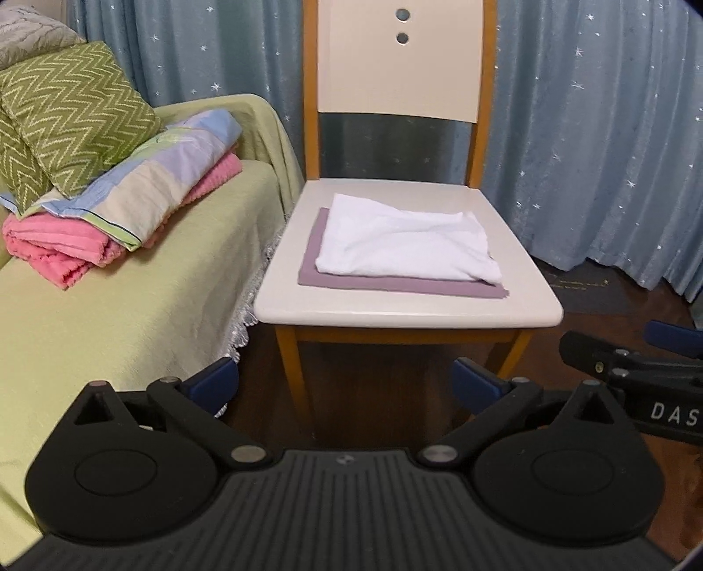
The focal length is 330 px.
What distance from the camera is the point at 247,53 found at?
0.715m

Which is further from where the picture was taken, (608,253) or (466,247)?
(608,253)

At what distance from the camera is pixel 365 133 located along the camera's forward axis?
85.2 centimetres

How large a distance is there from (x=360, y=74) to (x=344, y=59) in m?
0.042

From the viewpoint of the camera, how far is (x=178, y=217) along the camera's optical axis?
1.788 feet

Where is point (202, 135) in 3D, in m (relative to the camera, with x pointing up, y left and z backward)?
(0.308, 0.304, -0.593)

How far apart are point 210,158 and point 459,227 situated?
49.7cm

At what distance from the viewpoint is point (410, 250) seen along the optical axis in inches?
15.38

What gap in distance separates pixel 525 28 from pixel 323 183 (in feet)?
2.341

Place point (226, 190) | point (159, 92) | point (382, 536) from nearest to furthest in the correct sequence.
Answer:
point (382, 536), point (226, 190), point (159, 92)

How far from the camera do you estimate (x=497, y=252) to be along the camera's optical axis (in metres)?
0.457

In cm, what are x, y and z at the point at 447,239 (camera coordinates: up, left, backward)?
(5.3, -13.1, -40.5)

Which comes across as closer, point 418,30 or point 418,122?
point 418,30

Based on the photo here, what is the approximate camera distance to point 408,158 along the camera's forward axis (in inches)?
34.78

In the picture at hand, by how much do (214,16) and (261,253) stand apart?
72.9 cm

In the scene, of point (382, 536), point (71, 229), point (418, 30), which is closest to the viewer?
point (382, 536)

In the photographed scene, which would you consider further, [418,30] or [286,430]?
[286,430]

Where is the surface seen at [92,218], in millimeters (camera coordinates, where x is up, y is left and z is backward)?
(93, 381, -371)

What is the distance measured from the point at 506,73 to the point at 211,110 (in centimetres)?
78.8

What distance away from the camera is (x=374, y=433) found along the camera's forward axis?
0.664m

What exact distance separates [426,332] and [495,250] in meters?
0.180

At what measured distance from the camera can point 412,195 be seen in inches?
23.72

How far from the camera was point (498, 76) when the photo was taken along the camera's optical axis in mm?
707
